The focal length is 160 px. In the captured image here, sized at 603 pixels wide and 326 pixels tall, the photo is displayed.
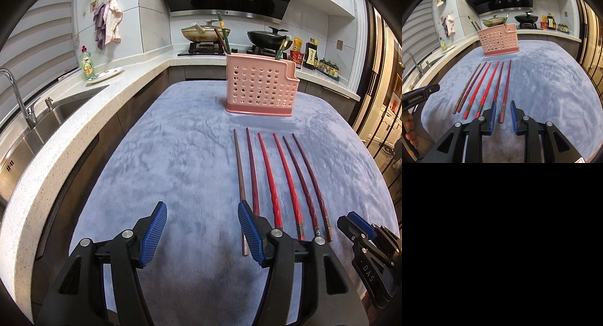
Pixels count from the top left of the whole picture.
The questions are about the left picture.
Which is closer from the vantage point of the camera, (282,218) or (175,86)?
(282,218)

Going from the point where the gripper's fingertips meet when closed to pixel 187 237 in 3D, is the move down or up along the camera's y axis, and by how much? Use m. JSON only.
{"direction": "down", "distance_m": 0.056}

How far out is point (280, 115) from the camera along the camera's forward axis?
352mm

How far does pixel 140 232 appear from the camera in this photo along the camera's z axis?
7.9 cm

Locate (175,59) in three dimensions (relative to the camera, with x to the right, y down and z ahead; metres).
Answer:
(-0.135, -0.538, 0.663)

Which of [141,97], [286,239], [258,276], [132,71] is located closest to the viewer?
[286,239]

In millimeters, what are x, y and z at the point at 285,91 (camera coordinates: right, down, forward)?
(204, -173, 307)

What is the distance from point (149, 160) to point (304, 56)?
1304 mm

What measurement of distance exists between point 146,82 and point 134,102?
10.1cm

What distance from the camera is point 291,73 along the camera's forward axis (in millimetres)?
306

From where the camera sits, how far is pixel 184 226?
18.2cm

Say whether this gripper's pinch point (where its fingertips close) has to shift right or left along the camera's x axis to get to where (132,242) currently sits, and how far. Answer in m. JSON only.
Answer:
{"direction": "left", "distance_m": 0.037}

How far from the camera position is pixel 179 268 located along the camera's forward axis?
0.474 feet

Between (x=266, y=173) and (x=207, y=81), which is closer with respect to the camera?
(x=266, y=173)

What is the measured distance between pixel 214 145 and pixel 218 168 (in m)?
0.056

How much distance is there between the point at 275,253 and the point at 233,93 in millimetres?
344

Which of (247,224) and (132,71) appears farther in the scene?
(132,71)

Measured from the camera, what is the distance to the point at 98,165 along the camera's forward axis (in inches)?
12.20

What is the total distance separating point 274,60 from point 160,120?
29.9 centimetres

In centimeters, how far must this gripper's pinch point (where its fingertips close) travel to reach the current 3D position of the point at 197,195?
8.2

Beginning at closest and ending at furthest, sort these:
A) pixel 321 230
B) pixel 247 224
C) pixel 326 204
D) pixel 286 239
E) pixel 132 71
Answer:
1. pixel 286 239
2. pixel 247 224
3. pixel 321 230
4. pixel 326 204
5. pixel 132 71

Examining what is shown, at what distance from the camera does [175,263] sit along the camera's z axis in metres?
0.148

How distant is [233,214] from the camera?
19.0 centimetres

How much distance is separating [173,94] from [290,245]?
1.640ft

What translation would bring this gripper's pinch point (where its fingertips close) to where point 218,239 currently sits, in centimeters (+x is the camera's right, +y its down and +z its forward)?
(2.1, 5.8, 3.7)

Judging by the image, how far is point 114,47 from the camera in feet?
1.938

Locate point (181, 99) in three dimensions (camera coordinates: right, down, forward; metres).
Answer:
(-0.061, -0.188, 0.430)
